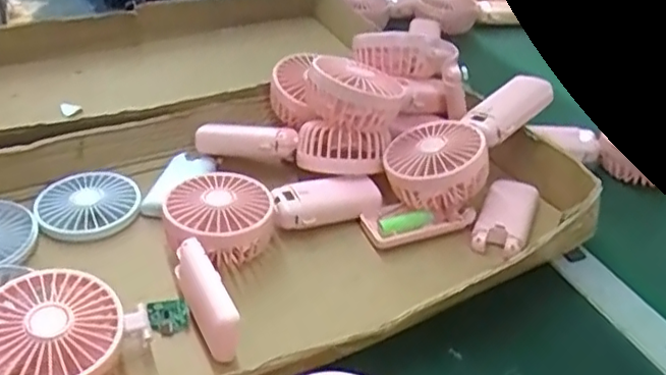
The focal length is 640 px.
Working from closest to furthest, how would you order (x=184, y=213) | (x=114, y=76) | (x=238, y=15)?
(x=184, y=213) < (x=114, y=76) < (x=238, y=15)

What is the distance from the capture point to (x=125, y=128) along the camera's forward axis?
0.602 metres

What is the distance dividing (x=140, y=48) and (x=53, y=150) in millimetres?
304

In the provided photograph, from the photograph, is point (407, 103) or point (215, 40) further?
point (215, 40)

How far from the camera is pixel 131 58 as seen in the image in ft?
2.698

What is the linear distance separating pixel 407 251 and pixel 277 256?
110 mm

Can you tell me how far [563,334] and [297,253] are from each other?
0.217 metres

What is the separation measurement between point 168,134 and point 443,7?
1.568ft

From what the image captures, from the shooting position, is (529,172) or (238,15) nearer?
(529,172)

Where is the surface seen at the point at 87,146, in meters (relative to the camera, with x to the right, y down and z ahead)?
(-0.228, -0.038, 0.592)

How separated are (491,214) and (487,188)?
43 mm

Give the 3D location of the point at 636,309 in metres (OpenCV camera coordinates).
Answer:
(0.226, 0.091, 0.476)

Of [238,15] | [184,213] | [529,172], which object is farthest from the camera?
[238,15]

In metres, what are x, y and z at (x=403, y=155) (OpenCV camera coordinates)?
(0.063, -0.029, 0.571)

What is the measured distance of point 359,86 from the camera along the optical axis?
1.820ft

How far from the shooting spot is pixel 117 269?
0.567m

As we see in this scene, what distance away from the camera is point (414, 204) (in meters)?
0.549

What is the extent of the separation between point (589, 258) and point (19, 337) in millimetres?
429

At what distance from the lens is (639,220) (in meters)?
0.618

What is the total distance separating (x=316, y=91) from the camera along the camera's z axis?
0.586m

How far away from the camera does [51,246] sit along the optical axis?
0.529 m

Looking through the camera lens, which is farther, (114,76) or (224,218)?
(114,76)

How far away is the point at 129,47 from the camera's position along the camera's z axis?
2.785 ft
